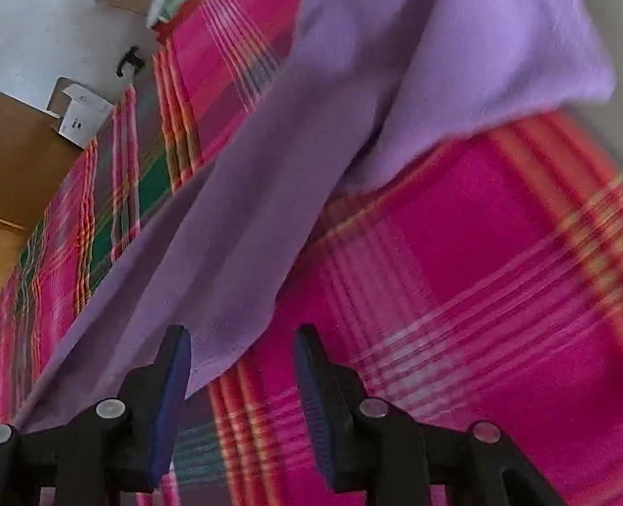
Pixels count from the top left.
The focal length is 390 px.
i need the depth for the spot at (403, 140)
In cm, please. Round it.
12 cm
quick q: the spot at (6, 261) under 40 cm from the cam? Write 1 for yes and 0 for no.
0
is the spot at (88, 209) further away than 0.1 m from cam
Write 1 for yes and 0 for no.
1
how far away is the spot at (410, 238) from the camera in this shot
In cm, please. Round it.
12 cm
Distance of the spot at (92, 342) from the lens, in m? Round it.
0.21 m
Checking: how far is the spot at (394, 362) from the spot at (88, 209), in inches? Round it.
12 in
